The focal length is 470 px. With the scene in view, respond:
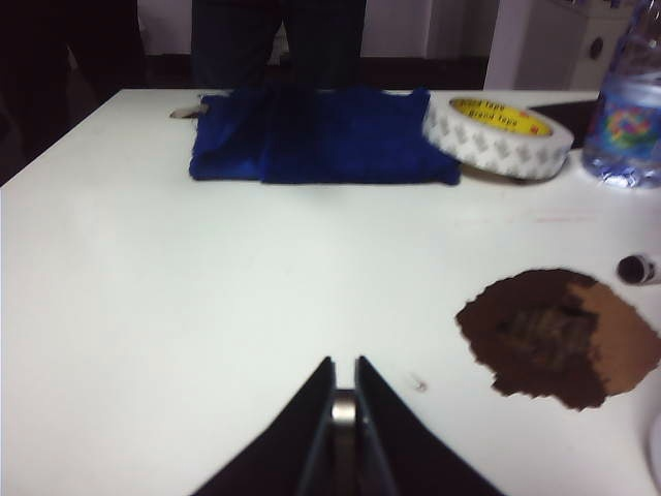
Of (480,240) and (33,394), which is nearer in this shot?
(33,394)

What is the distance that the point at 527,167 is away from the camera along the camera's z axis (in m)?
0.331

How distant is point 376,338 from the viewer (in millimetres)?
222

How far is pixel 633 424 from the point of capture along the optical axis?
0.633ft

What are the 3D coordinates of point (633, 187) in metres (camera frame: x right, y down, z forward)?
(0.217, -0.043, 0.345)

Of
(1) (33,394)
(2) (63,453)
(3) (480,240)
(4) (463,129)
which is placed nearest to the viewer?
(2) (63,453)

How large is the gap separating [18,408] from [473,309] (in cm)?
20.7

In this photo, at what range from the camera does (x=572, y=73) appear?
1.433 meters

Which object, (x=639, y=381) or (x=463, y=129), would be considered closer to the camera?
(x=639, y=381)

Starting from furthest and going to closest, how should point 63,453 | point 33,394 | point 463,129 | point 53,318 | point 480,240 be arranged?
1. point 463,129
2. point 480,240
3. point 53,318
4. point 33,394
5. point 63,453

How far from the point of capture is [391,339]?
0.729 feet

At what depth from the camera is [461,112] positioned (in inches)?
15.14

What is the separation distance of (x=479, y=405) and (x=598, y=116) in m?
0.256

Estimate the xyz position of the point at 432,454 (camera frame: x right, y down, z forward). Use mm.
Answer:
(13, 28, 65)

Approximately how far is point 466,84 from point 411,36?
23.86 inches

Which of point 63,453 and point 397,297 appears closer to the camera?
point 63,453

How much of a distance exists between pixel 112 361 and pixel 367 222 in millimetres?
165

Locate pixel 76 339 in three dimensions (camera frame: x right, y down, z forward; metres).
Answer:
(-0.121, 0.043, 0.221)

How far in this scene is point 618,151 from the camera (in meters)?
0.336

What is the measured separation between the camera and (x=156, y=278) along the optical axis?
25.8 centimetres

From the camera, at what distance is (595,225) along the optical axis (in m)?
0.308

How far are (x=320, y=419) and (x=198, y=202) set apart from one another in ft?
0.890

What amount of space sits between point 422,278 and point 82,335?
17.3 centimetres
